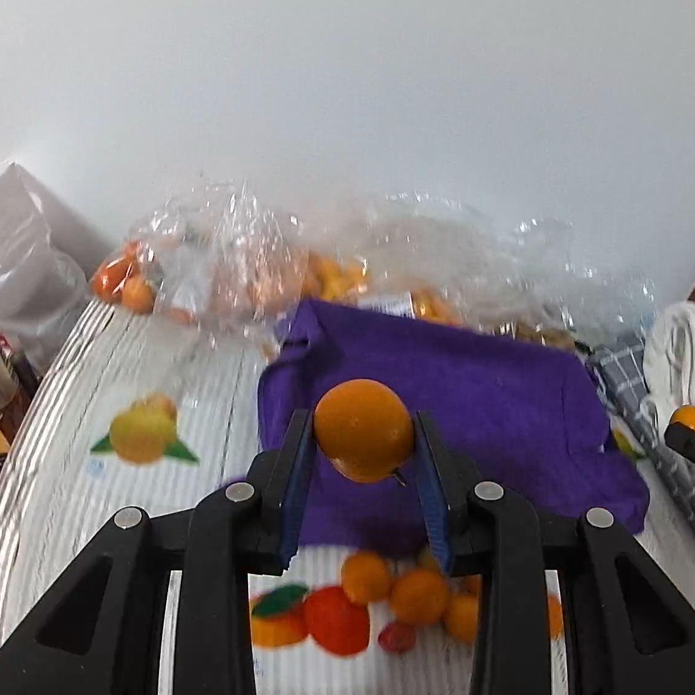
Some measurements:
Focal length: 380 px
Q1. What's the depth of the purple towel at (519, 406) in this frame?
1) 0.360m
2) 0.186m
A1. 1

Q2. gripper aperture needed for the orange at (363, 425)?
1) 0.016m
2) 0.028m
A2. 2

